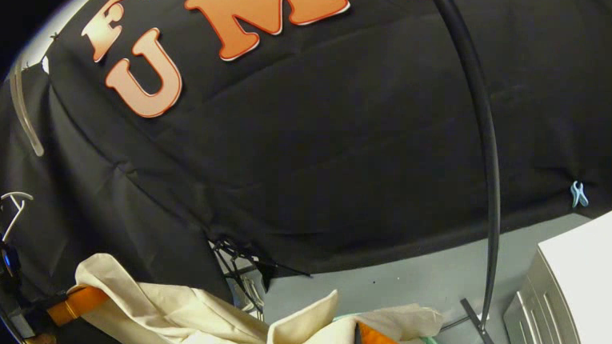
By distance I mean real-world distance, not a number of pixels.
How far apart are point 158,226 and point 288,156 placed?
0.613m

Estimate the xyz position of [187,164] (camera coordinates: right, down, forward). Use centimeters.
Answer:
(-42.7, -4.3, 85.6)

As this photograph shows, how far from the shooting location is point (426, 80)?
0.606 meters

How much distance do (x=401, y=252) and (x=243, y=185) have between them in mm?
713

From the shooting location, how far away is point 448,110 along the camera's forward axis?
641 mm

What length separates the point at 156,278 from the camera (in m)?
0.808

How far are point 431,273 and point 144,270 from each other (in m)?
1.191

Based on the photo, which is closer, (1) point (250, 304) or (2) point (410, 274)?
(2) point (410, 274)

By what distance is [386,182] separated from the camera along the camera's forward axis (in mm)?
806

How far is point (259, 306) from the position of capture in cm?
111.0

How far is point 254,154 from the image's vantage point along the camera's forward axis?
0.806 meters

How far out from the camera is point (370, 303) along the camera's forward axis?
0.923m

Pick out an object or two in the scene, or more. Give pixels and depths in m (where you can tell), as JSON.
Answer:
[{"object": "black rack pole", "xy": [492, 153], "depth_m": 0.236}, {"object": "hanger", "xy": [21, 198]}, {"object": "grey floor", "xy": [406, 281], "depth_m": 0.934}]

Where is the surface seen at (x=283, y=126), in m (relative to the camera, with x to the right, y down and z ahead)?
(-0.068, -0.151, 0.741)

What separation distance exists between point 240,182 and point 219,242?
357 millimetres

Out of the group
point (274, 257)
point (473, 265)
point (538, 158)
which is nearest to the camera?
point (538, 158)

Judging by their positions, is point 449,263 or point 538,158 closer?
point 538,158

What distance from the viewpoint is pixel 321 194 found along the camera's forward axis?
0.865m
